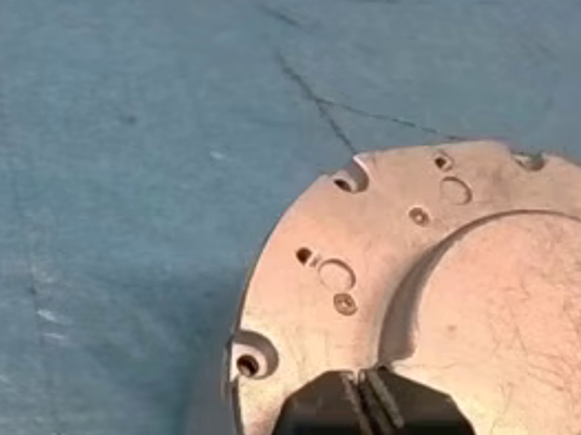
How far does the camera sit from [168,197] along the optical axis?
0.170 metres

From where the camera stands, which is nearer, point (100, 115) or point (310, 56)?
point (100, 115)

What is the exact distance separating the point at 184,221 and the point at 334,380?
0.076 m

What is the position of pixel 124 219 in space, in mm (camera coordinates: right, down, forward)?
(-31, 1, 162)

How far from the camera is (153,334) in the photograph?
149 mm

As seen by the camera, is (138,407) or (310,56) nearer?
(138,407)

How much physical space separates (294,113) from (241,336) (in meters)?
0.098

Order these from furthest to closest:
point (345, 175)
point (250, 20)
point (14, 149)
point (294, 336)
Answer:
point (250, 20) > point (14, 149) > point (345, 175) > point (294, 336)

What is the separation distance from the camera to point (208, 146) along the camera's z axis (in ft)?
0.597

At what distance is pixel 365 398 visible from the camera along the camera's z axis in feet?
0.304

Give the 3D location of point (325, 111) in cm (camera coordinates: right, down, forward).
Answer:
(0.8, -2.4, 20.4)

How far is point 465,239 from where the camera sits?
0.122 m

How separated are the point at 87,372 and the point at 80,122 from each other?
55 millimetres

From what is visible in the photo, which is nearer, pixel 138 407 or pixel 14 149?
pixel 138 407

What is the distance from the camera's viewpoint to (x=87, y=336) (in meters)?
0.144

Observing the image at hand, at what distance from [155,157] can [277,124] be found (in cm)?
3.2

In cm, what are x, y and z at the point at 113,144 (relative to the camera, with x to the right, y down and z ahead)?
(-3.5, -1.4, 17.2)

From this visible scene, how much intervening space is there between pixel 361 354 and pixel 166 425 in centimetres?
4.3

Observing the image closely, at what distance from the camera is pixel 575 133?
0.800 ft

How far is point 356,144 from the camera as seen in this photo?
201 mm

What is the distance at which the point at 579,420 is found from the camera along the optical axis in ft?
0.362

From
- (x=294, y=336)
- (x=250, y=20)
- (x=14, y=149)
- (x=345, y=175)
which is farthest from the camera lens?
(x=250, y=20)

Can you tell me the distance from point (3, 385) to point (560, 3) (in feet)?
0.729
